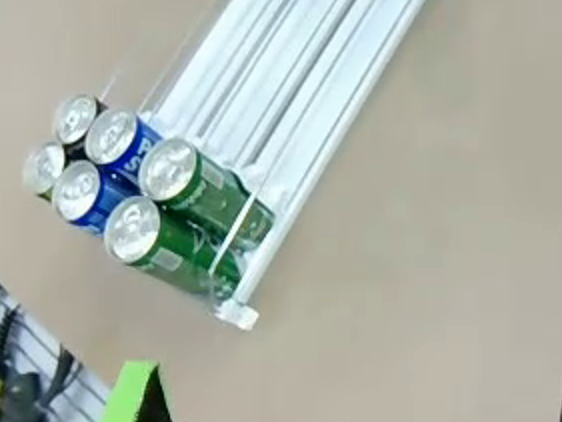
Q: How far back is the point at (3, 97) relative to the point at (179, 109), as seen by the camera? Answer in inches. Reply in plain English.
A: Roughly 6.8 inches.
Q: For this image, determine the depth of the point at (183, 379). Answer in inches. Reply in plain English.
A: Approximately 25.6 inches.
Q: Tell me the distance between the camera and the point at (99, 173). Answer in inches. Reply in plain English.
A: Roughly 22.9 inches.
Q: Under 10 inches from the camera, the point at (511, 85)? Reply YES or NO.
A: NO
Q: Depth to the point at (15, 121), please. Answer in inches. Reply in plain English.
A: Somewhere near 35.2 inches.
